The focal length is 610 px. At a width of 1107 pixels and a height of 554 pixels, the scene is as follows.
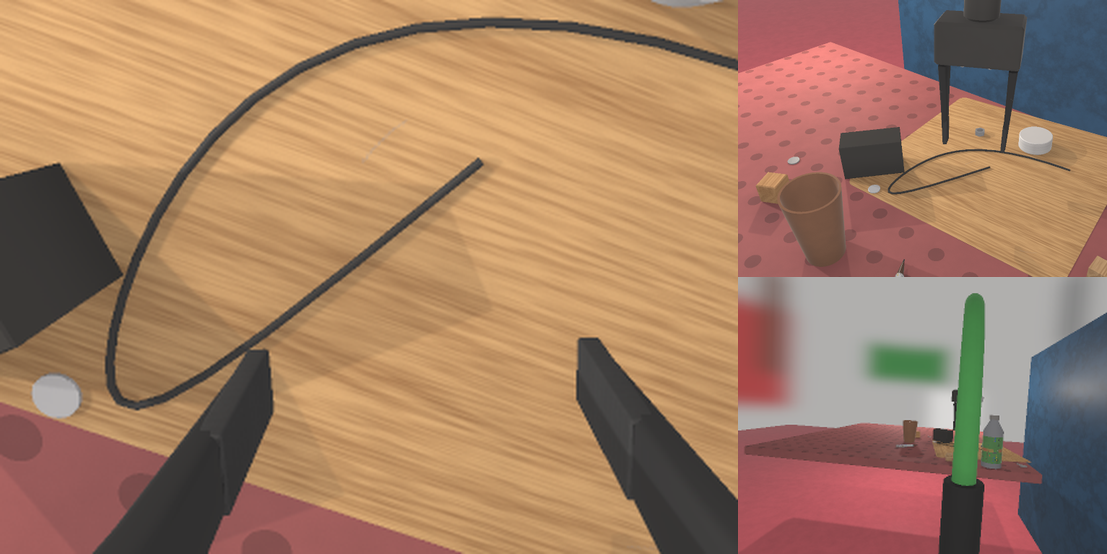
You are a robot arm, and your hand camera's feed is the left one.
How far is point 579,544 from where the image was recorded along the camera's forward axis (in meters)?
0.26

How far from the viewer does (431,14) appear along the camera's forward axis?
191 millimetres

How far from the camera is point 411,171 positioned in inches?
8.26

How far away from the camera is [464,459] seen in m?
0.25

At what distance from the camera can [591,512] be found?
0.25 m

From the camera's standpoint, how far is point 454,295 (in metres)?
0.22

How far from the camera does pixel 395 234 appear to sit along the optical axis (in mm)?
215

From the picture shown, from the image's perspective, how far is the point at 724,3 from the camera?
0.18 m

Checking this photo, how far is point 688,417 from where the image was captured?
0.23 metres
